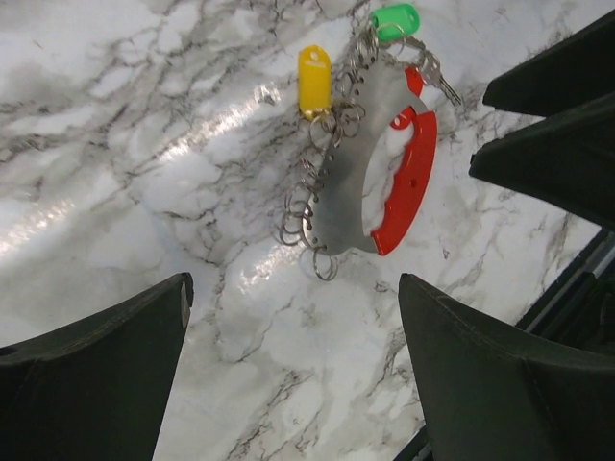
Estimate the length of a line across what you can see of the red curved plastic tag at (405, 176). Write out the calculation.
Physical size ≈ 10.4 cm
Opposite edges: (392, 250), (417, 115)
Apparent size = √((417 - 392)² + (250 - 115)²) = 137 px
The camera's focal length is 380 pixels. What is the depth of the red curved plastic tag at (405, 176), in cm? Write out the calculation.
Depth = focal length × physical size / apparent size = 380 × 10.4 / 137 = 28.8 cm
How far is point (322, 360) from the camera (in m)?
0.256
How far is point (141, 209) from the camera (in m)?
0.201
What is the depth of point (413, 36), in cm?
28.4
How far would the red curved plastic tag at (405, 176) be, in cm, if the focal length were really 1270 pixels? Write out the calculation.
Depth = focal length × physical size / apparent size = 1270 × 10.4 / 137 = 96.4 cm
